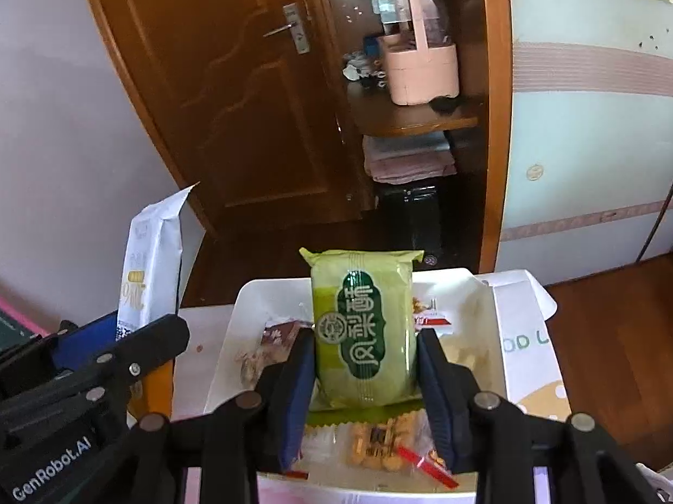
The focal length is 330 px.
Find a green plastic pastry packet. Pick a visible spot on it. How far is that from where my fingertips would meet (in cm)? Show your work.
Where the fingertips would meet: pixel (368, 342), depth ~ 12.9 cm
Green plastic pastry packet: pixel (363, 292), depth ~ 11.7 cm
Forward = object depth - fingertip depth = 11.7 - 12.9 = -1.2 cm
Right of the fingertips ~ -0.2 cm
Down from the fingertips ~ -2.2 cm
Straight-line distance = sqrt(forward**2 + right**2 + down**2) = sqrt((-1.2)**2 + (-0.2)**2 + (-2.2)**2) = 2.5 cm
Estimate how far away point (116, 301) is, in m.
0.944
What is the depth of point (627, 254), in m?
1.052
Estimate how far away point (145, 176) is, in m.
1.177
